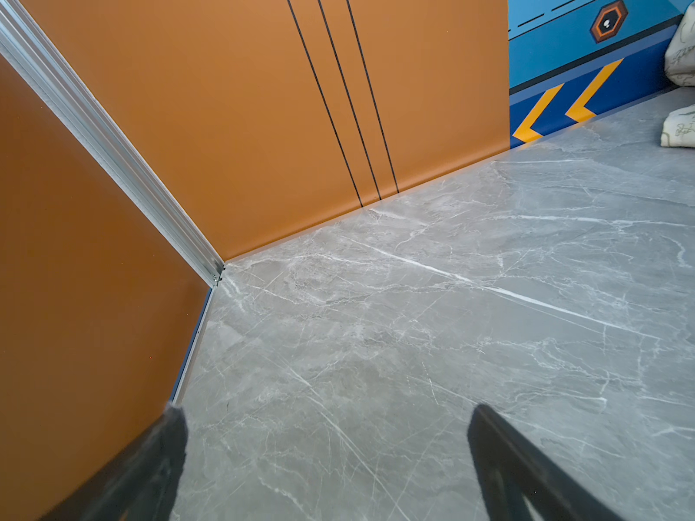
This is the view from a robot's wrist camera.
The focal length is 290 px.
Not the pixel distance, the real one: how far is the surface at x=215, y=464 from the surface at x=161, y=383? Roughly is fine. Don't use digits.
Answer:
eight inches
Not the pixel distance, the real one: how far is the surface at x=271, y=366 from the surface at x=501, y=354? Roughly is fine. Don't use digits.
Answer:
ten inches
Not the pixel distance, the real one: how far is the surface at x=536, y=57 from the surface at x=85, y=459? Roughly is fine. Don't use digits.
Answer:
thirty inches
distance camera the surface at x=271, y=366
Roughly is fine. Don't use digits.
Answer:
fourteen inches
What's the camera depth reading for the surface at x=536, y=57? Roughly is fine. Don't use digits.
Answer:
eighteen inches
